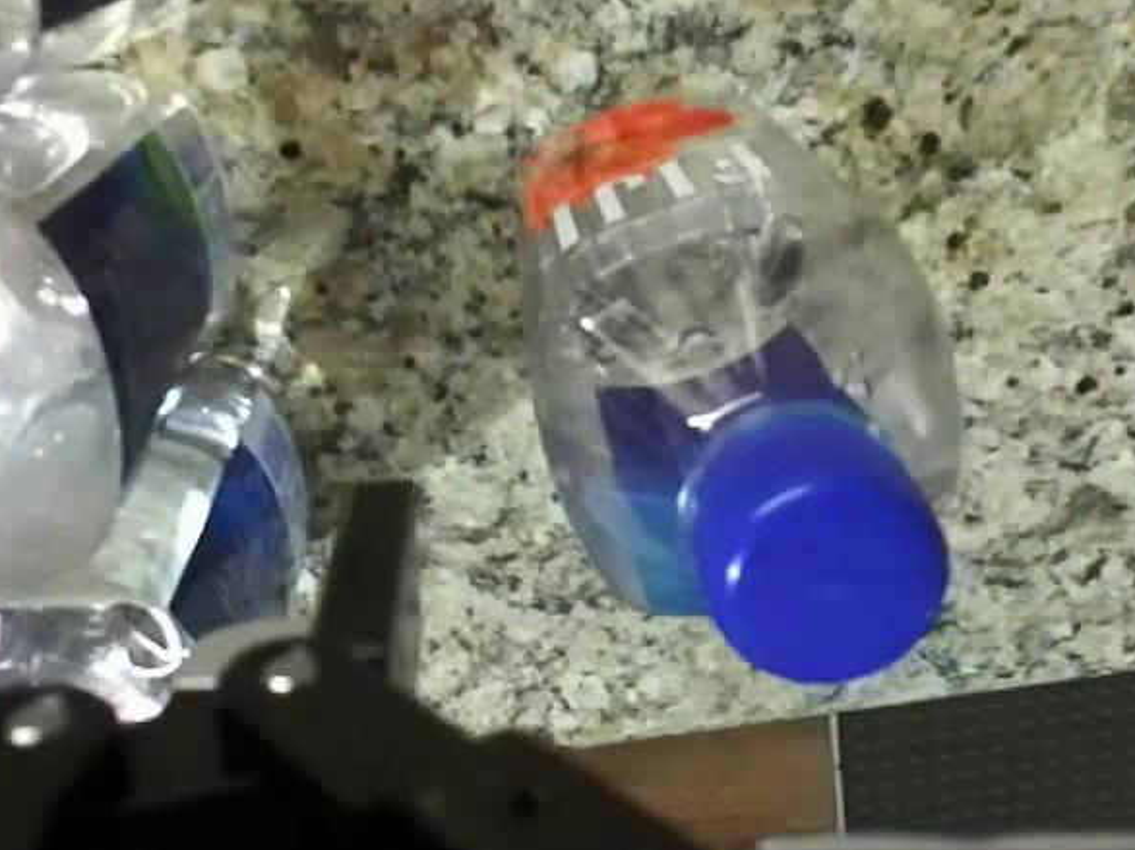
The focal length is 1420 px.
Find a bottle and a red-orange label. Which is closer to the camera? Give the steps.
Bottle: pixel (740, 347), depth: about 19.7 cm
Red-orange label: pixel (611, 150), depth: about 27.8 cm
Compare the depths: 19.7 < 27.8
Closer to the camera: bottle
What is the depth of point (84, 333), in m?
0.21
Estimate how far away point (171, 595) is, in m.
0.24
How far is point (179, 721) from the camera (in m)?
0.12
